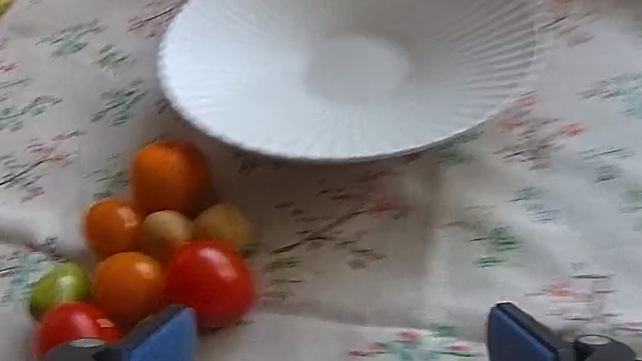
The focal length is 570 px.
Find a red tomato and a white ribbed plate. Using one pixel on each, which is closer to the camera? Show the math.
Red tomato: at (212, 280), depth ≈ 22.0 cm
White ribbed plate: at (354, 48), depth ≈ 34.5 cm
Comparison: 22.0 < 34.5
Closer: red tomato
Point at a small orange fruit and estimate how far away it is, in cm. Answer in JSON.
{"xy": [127, 283], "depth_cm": 22.4}
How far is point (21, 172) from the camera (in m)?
0.315
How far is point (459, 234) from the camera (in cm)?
24.8
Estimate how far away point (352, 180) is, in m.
0.278
